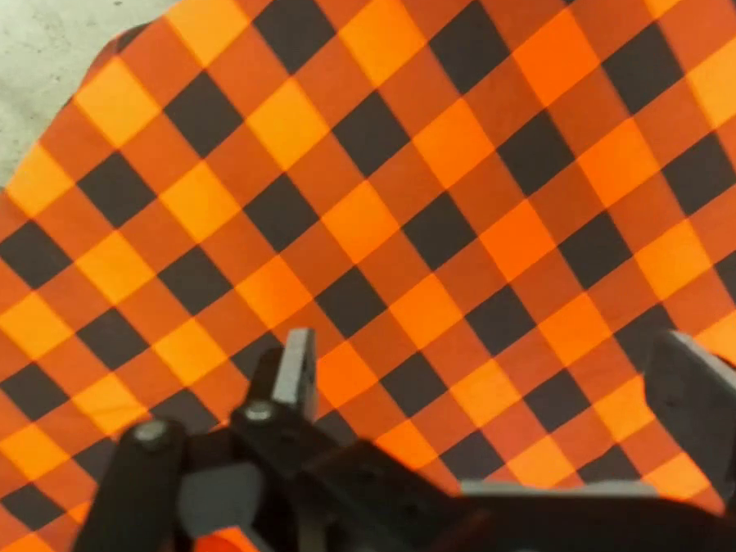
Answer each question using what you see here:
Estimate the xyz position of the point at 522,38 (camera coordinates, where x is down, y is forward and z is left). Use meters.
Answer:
(-0.145, 0.367, -0.094)

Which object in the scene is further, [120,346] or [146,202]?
[120,346]

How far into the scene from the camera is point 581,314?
42.6 centimetres

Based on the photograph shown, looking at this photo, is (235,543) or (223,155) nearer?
(223,155)

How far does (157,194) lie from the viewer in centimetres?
40.6

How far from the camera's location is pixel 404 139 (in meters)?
0.389

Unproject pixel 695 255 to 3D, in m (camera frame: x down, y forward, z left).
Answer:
(-0.014, 0.409, -0.222)

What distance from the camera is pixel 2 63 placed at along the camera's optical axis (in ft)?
3.695

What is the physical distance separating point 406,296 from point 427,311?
19 millimetres

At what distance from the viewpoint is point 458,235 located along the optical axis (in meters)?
0.409

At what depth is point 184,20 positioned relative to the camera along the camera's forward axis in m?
0.369

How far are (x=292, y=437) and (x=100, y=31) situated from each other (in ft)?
3.936

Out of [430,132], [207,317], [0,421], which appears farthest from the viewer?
[0,421]

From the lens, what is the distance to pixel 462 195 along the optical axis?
1.310 feet

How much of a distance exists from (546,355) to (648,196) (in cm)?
12.9

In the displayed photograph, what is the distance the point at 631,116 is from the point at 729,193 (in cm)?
8.6

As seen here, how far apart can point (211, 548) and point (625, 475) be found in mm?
335

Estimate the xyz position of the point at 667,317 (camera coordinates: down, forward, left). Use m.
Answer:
(0.029, 0.424, -0.212)

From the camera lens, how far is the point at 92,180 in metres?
0.404

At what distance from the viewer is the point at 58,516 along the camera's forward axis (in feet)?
1.648

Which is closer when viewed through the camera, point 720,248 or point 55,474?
point 720,248

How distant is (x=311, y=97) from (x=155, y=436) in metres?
0.311

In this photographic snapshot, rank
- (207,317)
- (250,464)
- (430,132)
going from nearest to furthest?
(250,464) < (430,132) < (207,317)
